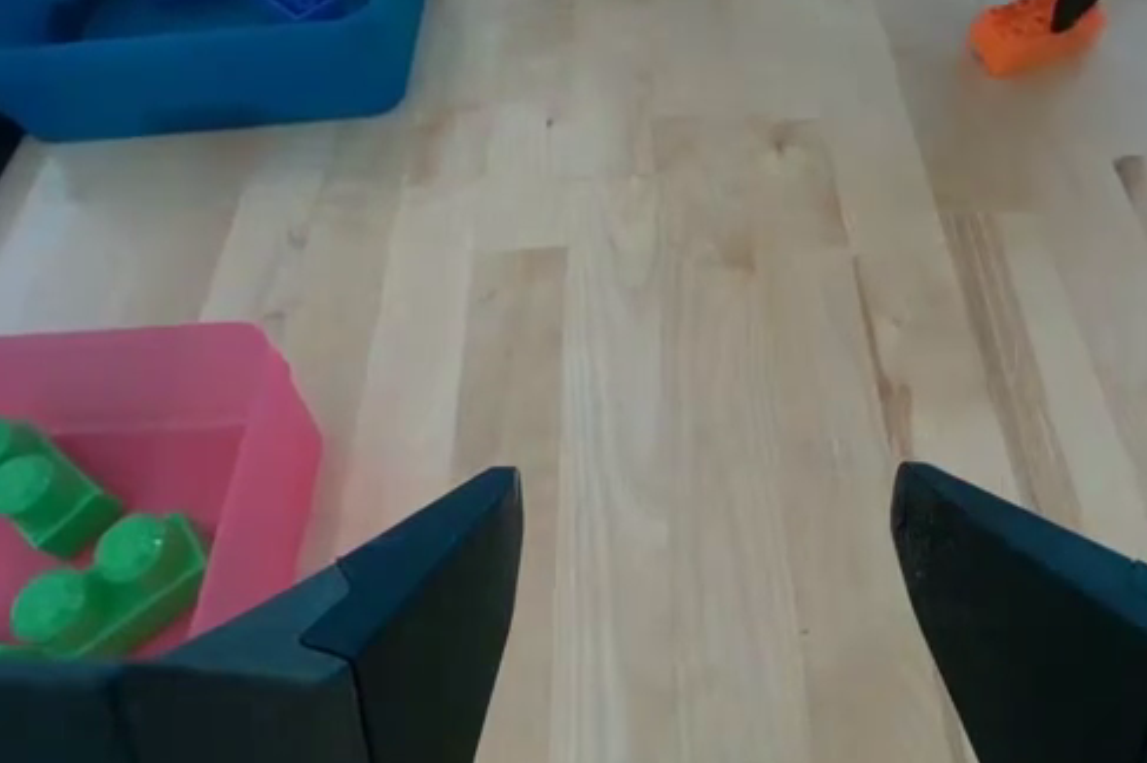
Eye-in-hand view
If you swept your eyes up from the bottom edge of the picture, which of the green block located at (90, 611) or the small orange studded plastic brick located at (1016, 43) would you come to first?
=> the green block
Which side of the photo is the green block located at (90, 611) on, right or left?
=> left
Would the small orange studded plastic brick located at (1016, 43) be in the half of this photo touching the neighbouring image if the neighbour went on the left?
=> no
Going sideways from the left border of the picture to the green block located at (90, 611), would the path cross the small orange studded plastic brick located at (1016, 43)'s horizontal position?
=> no
